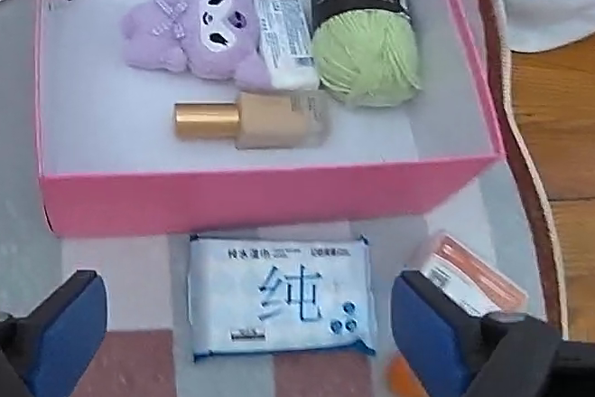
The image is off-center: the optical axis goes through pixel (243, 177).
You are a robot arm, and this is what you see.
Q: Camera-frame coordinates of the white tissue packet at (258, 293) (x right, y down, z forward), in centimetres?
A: (1.1, 10.6, 42.3)
